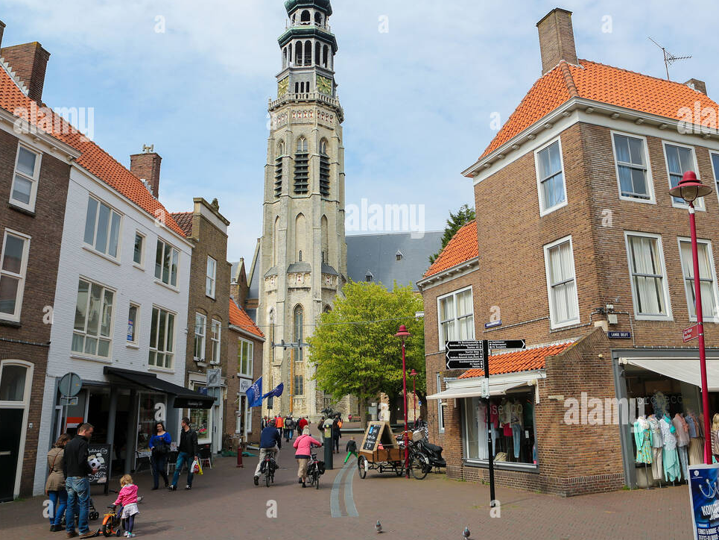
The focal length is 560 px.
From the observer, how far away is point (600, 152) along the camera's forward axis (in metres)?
14.5

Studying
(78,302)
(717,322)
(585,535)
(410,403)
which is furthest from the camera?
(410,403)

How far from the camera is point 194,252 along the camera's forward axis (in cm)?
2624

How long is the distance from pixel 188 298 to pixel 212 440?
7.70 m

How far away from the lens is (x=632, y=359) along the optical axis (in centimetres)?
1325

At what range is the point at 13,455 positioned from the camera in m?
14.5

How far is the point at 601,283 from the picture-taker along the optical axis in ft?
44.3

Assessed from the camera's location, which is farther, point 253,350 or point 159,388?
point 253,350

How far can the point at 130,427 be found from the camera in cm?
2025

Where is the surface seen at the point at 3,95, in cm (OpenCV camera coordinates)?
(-954, -470, 1544)

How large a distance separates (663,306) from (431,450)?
344 inches

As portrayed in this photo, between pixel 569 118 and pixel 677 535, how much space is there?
10.4 meters

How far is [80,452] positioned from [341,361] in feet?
120

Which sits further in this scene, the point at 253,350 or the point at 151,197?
the point at 253,350

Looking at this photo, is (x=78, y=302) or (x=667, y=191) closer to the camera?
(x=667, y=191)

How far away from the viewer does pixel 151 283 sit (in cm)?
2228

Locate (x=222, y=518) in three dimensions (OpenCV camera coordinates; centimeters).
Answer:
(-265, 483, 1124)

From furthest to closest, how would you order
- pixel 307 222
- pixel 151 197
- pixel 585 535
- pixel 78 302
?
pixel 307 222 > pixel 151 197 > pixel 78 302 > pixel 585 535

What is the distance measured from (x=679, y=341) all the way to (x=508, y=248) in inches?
206

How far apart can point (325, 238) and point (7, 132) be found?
51.5m

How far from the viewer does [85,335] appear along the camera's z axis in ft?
58.2

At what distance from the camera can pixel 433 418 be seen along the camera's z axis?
23.0 metres

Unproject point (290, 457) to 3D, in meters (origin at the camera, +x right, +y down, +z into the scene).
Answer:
(-3.41, 9.39, 28.77)
